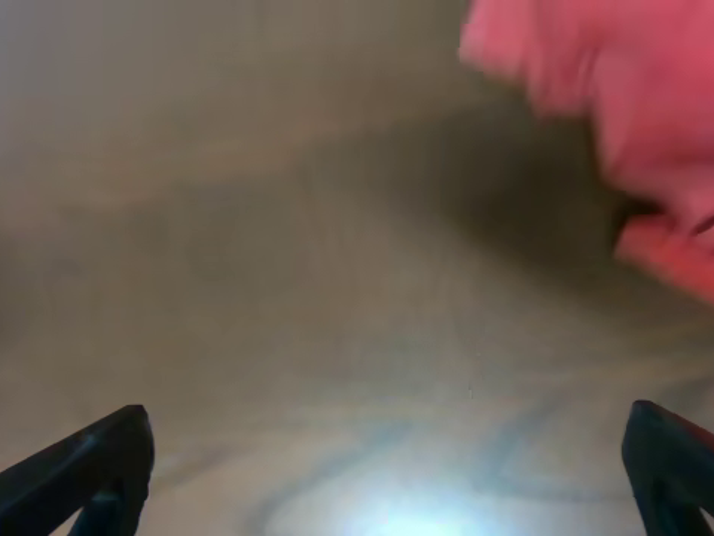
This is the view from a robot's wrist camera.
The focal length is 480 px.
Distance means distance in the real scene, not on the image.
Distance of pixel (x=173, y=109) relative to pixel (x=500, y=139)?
about 9.3 inches
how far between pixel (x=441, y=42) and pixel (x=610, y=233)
about 6.3 inches
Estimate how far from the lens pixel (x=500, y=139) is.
about 11.1 inches
